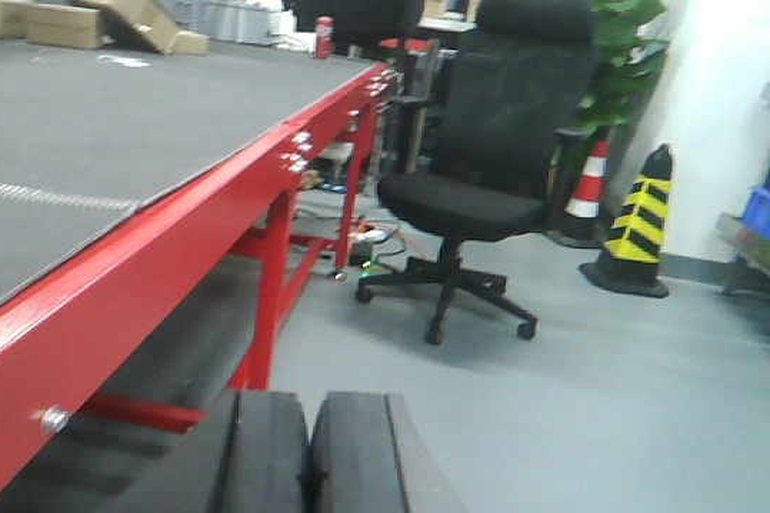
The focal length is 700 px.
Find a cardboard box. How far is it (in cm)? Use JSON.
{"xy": [57, 26], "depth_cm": 188.4}
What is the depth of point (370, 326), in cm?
238.8
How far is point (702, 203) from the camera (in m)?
3.072
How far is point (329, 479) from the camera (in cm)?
9.5
